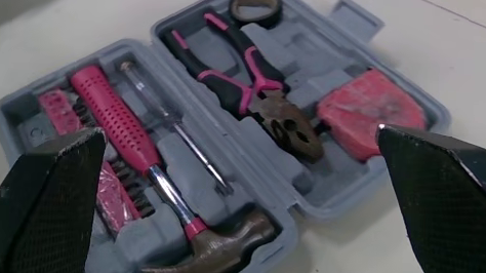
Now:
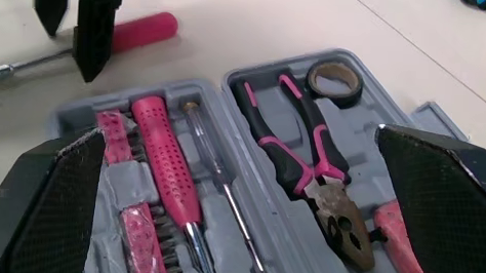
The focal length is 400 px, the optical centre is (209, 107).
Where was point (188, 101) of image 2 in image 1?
[122, 61]
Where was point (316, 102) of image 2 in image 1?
[242, 29]
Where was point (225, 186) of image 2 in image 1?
[175, 125]
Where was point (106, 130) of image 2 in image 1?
[51, 109]
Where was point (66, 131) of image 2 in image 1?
[16, 124]
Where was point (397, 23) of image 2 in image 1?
out of view
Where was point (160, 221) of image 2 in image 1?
[123, 172]
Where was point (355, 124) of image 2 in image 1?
[283, 39]
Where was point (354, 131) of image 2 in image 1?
[283, 46]
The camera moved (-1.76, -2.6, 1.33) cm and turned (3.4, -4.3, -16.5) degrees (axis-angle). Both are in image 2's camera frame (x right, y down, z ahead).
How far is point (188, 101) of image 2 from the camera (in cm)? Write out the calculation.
Match in image 1: (122, 61)
Lens distortion: small
Without the rotation = (122, 61) rotated by (-3.4, 4.3, 16.5) degrees = (166, 67)
Parallax in y = 67 - 101 = -34 px
Pixels from centre = 67 - 107 = -40 px
Depth = (focal length * move down - pixels from centre * move ahead) / parallax = (400 * (-2.6) - (-40) * 1.33) / (-34) = (-1040 - (-53.2)) / (-34) = -986.8 / (-34) = 29.0 cm
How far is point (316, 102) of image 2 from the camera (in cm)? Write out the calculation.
Match in image 1: (242, 29)
Lens distortion: small
Without the rotation = (242, 29) rotated by (-3.4, 4.3, 16.5) degrees = (289, 69)
Parallax in y = 69 - 102 = -33 px
Pixels from centre = 69 - 107 = -38 px
Depth = (focal length * move down - pixels from centre * move ahead) / parallax = (400 * (-2.6) - (-38) * 1.33) / (-33) = (-1040 - (-50.54)) / (-33) = -989.46 / (-33) = 30.0 cm
